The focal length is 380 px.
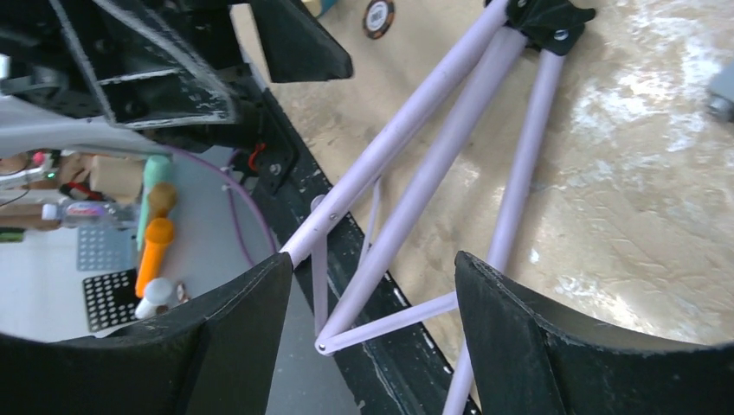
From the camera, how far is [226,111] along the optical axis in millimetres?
165

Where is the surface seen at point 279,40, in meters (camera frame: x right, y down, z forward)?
(-0.059, -0.107, 0.232)

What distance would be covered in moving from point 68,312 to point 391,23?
2656mm

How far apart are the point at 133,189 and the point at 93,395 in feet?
3.888

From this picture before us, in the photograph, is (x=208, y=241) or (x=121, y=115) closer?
(x=121, y=115)

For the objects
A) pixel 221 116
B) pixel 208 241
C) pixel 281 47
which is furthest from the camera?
pixel 208 241

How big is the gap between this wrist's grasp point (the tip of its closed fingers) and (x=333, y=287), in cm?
24.2

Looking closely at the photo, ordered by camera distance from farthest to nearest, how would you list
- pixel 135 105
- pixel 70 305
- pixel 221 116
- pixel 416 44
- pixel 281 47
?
pixel 70 305 > pixel 416 44 > pixel 281 47 > pixel 135 105 > pixel 221 116

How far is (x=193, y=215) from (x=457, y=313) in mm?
537

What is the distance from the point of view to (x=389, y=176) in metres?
0.339

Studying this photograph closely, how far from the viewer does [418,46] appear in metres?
0.317

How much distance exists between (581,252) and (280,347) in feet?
1.148

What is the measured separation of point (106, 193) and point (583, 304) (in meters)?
1.182

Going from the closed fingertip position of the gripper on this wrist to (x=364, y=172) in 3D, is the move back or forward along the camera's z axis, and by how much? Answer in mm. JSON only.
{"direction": "forward", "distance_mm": 59}

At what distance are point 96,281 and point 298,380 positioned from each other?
243.4 centimetres

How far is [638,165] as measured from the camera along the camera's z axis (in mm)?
206

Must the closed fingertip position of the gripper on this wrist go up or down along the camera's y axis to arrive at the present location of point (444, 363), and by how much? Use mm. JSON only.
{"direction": "down", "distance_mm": 91}

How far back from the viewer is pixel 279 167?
451mm

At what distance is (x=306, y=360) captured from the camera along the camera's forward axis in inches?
16.07

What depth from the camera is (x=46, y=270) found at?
228.8cm

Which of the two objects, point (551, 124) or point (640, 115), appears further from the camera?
point (551, 124)

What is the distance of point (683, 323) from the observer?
19.0 cm

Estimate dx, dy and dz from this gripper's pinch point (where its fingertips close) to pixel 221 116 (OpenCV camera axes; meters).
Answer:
(-0.067, -0.070, 0.021)

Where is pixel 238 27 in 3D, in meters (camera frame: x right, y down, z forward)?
(-0.202, -0.276, 0.555)

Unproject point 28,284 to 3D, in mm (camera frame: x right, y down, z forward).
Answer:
(-2045, 424, 2201)

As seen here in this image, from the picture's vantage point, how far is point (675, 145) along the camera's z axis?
194 millimetres
